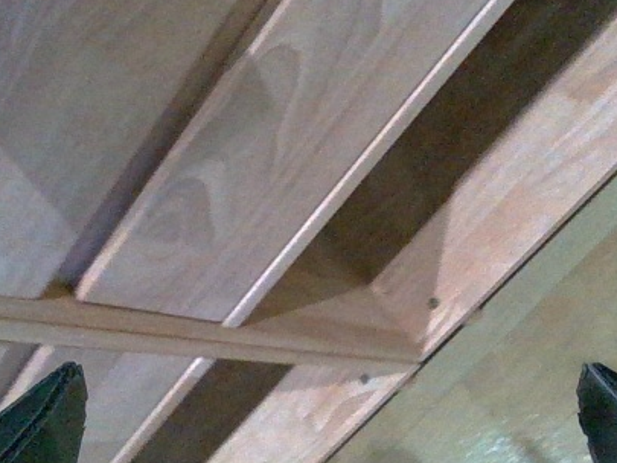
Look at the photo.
What's the range from the camera to the wooden floor at [613, 274]? Spell it out.
Sixty-nine centimetres
What's the range from the camera to point [63, 277]? Spell it out.
Thirty-eight centimetres
What's the range from the camera to point [317, 79]? Spell it out.
Thirty-seven centimetres
